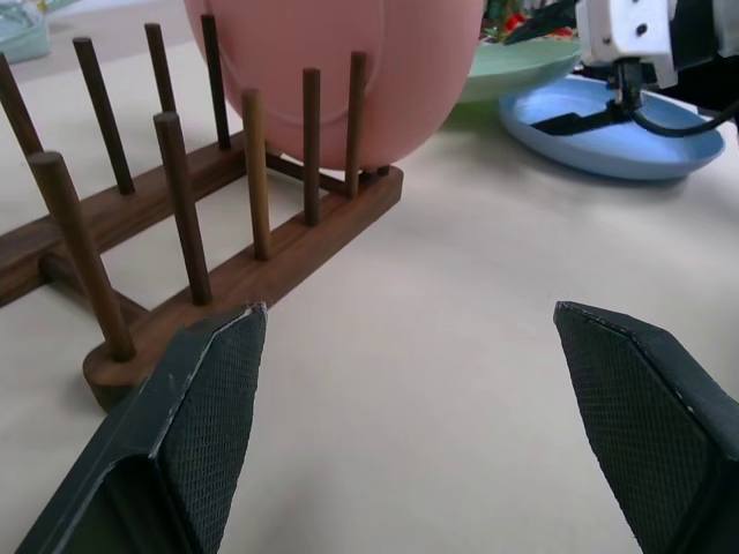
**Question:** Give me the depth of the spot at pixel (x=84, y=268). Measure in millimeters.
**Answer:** 133 mm

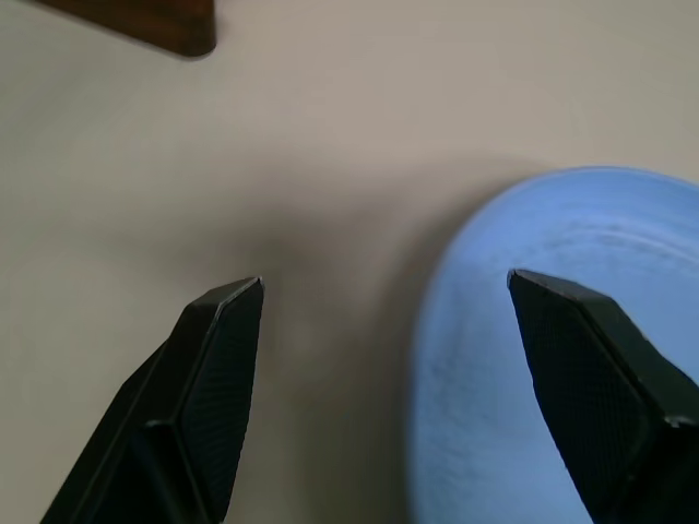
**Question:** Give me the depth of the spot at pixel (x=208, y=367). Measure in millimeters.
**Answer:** 66 mm

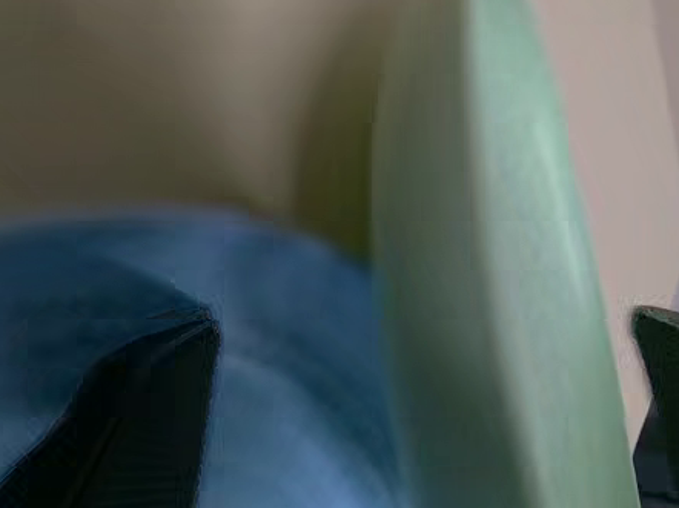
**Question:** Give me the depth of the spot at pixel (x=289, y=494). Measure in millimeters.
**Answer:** 132 mm

